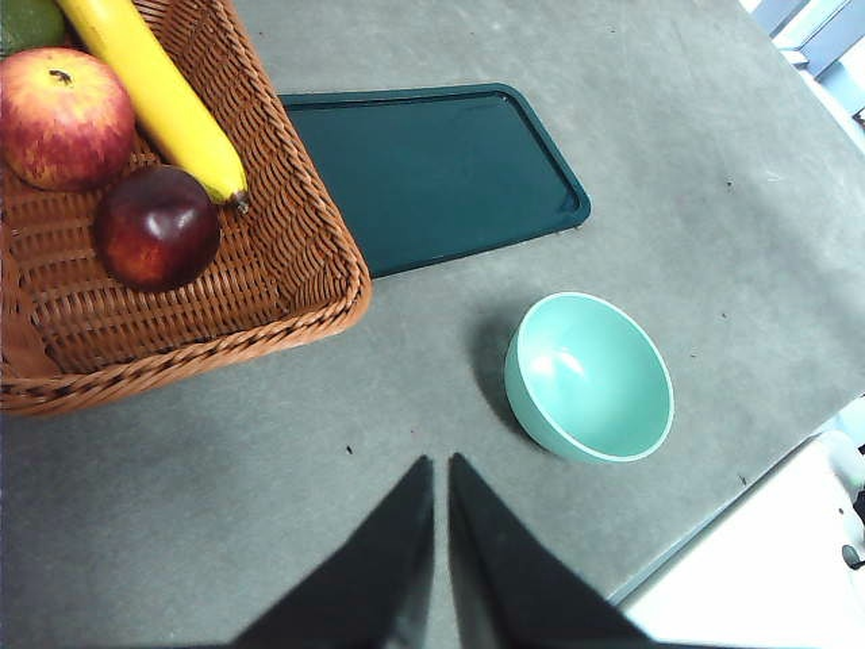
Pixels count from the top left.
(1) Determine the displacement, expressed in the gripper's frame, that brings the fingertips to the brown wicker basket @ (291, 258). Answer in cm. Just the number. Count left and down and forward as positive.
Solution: (9.5, 2.3, 26.5)
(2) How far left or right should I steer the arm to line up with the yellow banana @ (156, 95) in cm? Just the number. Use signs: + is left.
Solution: 17.0
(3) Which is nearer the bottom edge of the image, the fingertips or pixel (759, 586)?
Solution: pixel (759, 586)
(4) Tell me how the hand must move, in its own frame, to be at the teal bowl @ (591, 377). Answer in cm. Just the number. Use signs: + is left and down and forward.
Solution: (-11.0, 12.7, 31.2)
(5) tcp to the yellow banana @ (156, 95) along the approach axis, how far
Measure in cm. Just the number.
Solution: 28.4
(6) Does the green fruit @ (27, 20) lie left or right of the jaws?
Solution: left
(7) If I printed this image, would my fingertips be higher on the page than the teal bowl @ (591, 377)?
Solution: no
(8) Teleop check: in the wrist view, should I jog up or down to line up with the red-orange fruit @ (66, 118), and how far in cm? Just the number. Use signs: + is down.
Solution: -6.0
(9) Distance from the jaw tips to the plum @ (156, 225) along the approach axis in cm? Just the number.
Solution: 20.2
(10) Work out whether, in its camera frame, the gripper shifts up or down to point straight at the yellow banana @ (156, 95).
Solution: up
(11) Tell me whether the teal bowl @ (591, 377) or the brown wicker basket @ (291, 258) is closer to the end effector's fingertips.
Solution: brown wicker basket
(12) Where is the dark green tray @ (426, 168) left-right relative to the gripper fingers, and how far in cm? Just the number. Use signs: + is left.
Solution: 1.5
